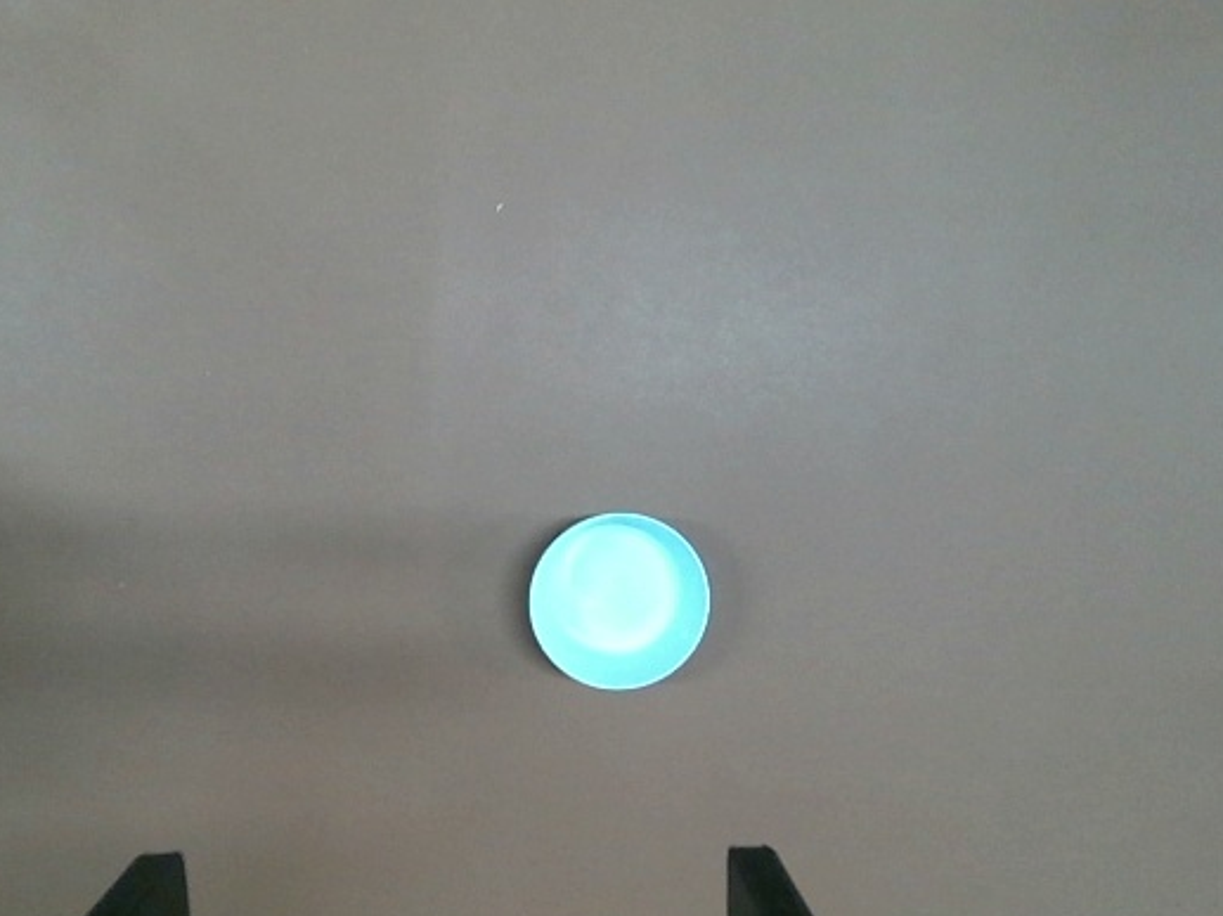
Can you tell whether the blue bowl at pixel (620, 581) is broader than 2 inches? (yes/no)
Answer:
Yes.
